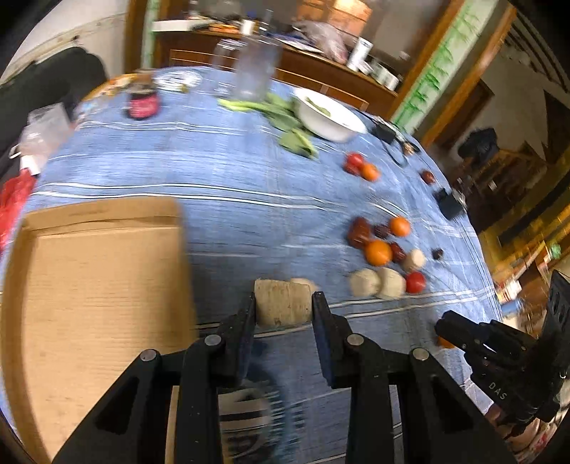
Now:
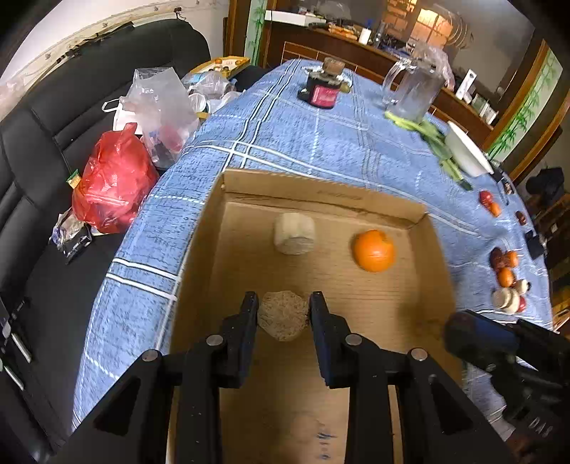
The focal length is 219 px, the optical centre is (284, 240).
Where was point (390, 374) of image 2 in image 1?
on the gripper
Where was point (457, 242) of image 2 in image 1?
[271, 224]
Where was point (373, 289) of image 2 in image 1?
[118, 296]
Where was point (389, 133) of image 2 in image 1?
[211, 122]
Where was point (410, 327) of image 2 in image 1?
[161, 335]
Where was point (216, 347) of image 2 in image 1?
on the gripper
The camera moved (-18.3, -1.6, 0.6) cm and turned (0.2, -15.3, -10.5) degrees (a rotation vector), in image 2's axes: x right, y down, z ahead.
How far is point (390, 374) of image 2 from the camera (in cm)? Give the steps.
Same point in image 1: it moves with the camera, so can't triangulate
Depth by eye ≈ 6.1 cm
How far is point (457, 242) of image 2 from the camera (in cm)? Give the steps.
Same point in image 1: (271, 224)
Lens distortion: too large to triangulate
Depth by eye ≈ 23.0 cm
